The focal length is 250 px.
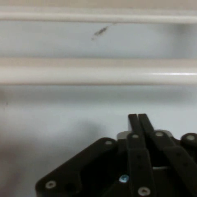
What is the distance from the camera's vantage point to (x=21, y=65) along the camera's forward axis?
0.169 m

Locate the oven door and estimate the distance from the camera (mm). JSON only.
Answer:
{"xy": [93, 71], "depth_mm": 172}

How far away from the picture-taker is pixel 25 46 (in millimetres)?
284

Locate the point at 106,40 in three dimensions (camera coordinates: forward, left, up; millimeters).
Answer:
(293, -9, 68)

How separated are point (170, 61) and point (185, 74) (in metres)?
0.014

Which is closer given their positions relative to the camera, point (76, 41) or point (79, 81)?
point (79, 81)

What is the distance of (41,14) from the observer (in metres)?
0.143

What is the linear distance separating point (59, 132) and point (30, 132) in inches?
1.20

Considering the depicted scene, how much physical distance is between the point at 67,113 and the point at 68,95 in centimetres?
2.1

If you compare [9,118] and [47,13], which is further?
[9,118]

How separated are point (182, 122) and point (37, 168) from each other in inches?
6.63

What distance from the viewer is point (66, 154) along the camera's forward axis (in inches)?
10.50

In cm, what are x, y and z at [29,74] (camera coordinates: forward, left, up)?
(16.9, 4.7, 1.6)

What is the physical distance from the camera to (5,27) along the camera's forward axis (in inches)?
11.31

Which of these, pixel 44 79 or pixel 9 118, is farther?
pixel 9 118

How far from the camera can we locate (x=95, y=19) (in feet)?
0.487

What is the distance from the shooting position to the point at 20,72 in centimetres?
16.8

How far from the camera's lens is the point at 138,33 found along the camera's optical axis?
0.299m
